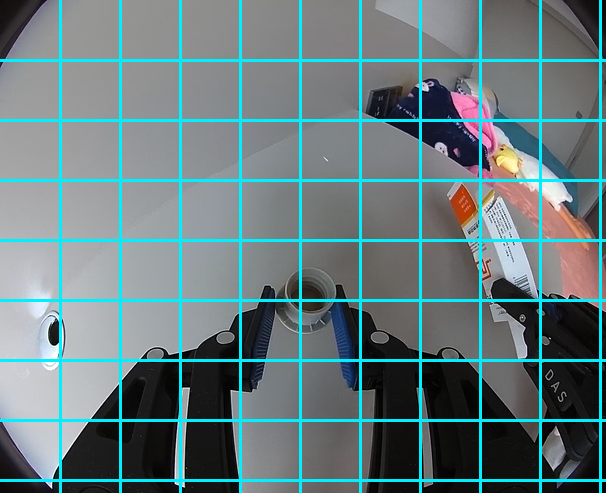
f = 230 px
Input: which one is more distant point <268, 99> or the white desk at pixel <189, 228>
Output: point <268, 99>
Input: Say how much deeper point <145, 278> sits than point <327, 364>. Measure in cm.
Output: 2.4 cm
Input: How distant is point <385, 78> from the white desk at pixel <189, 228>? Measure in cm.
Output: 49.3 cm
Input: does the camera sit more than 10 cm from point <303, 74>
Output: yes
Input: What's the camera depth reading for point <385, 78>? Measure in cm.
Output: 40.4 cm
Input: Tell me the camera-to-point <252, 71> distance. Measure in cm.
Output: 19.8 cm
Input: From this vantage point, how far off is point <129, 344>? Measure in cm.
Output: 13.5 cm
